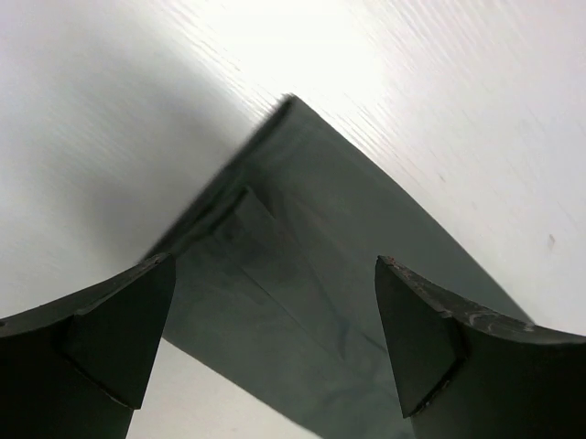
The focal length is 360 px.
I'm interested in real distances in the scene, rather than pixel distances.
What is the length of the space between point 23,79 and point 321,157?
0.174 meters

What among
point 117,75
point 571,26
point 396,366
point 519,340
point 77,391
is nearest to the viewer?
point 519,340

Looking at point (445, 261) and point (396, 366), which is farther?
point (445, 261)

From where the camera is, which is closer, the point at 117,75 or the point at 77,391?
the point at 77,391

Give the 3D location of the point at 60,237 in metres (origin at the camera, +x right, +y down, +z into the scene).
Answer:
(-0.142, 0.009, 0.225)

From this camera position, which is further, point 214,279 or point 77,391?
point 214,279

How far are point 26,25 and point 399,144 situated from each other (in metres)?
0.224

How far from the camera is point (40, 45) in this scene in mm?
187

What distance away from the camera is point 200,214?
0.235 metres

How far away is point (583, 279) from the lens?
322mm

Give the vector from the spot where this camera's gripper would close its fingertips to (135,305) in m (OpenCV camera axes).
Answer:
(-0.042, 0.009, -0.037)

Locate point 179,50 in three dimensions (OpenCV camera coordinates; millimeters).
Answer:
(-59, -96, 199)

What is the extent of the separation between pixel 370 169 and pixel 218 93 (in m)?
0.110

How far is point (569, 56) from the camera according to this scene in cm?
24.2

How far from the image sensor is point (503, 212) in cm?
27.9

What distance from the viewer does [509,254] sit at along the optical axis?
0.970 ft

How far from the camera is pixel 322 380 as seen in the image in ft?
1.008

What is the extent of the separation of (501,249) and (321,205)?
0.530 ft

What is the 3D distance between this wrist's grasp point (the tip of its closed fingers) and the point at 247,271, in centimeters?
10.9

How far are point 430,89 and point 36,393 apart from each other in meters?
0.248

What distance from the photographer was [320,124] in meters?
0.228

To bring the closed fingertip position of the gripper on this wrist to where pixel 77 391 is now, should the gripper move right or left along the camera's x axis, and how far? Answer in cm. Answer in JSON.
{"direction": "left", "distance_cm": 4.3}

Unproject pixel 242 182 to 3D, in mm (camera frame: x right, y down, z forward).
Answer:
(-28, -26, 232)

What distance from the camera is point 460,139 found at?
25.0cm

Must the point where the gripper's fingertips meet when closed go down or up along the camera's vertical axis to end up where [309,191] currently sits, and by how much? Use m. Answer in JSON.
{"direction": "up", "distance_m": 0.038}

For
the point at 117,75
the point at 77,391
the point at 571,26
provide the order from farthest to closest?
the point at 571,26 → the point at 117,75 → the point at 77,391
